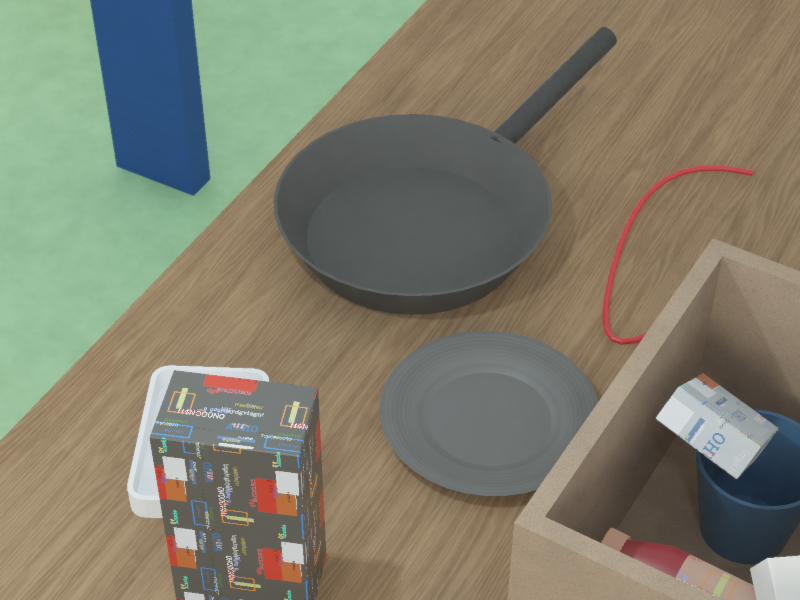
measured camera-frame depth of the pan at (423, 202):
1.4 m
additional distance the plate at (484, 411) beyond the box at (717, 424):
0.2 m
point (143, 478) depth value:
1.2 m
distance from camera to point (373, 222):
1.4 m
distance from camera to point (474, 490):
1.2 m
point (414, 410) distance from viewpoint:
1.2 m
